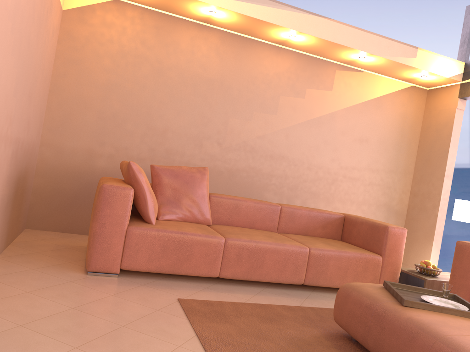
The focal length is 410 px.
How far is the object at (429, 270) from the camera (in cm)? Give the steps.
Opposite edges: (414, 264), (442, 271)
Actual size ≈ 26.3 cm
Size in the image = √((442 − 414)² + (271 − 264)²) = 29 px
Distance from the camera = focal length × actual size ÷ size in the image = 410 × 26.3 ÷ 29 = 371.8 cm
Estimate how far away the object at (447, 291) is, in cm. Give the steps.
Opposite edges: (447, 282), (447, 298)
Actual size ≈ 9.4 cm
Size in the image = 298 − 282 = 16 px
Distance from the camera = focal length × actual size ÷ size in the image = 410 × 9.4 ÷ 16 = 240.9 cm
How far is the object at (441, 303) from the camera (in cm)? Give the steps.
Opposite edges: (420, 296), (468, 308)
Actual size ≈ 27.3 cm
Size in the image = √((468 − 420)² + (308 − 296)²) = 49 px
Distance from the camera = focal length × actual size ÷ size in the image = 410 × 27.3 ÷ 49 = 228.4 cm
